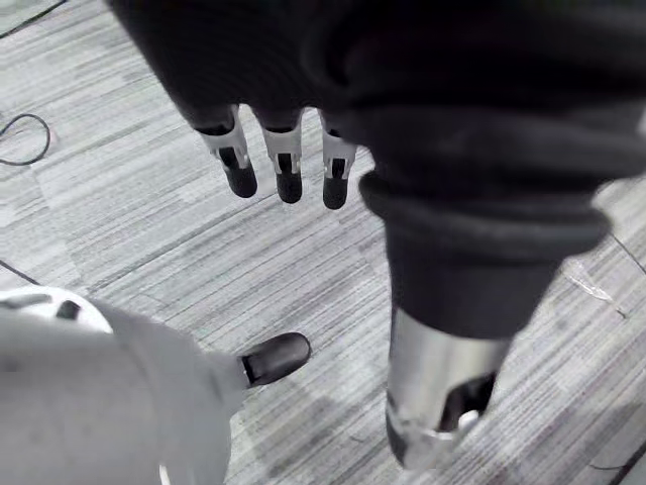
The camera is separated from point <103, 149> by 64.6 centimeters.
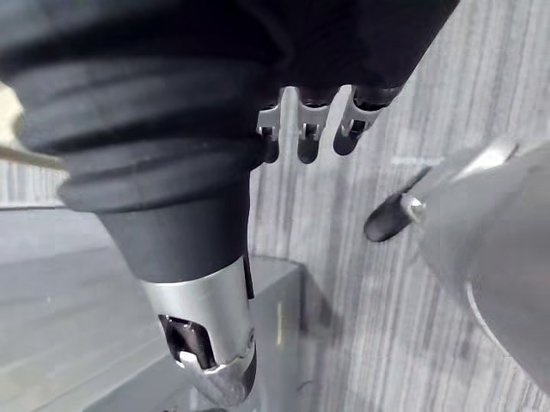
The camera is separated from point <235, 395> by 9.2 centimeters.
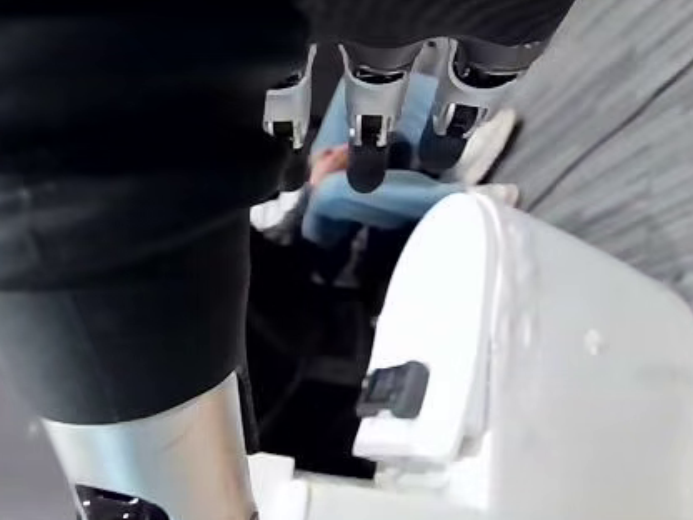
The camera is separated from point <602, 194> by 113.1 centimeters.
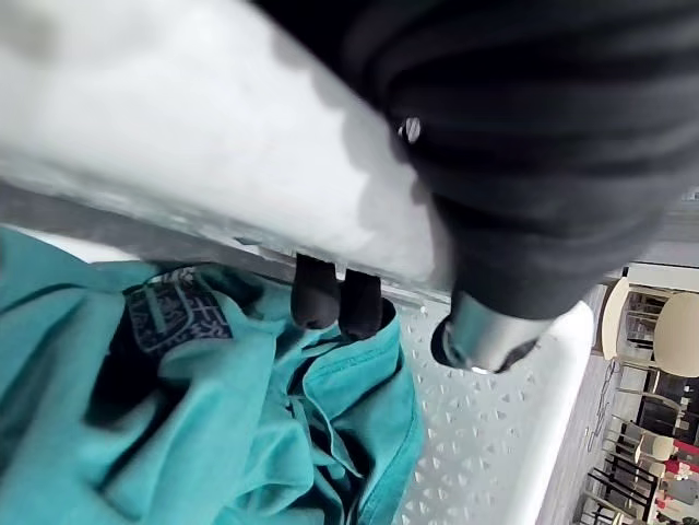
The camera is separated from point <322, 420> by 19.3 centimeters.
